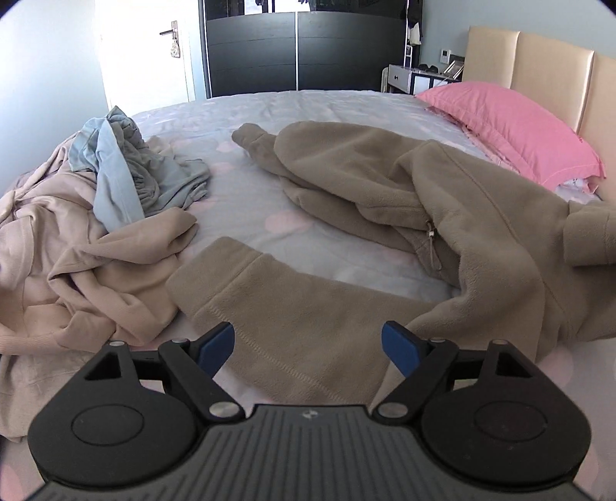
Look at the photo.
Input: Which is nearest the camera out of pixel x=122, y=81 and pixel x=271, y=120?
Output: pixel x=271, y=120
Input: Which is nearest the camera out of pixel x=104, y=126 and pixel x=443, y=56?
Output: pixel x=104, y=126
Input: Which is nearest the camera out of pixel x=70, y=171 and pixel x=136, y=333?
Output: pixel x=136, y=333
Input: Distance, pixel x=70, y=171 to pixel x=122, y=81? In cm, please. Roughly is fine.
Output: 225 cm
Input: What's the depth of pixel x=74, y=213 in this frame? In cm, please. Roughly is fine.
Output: 29 cm
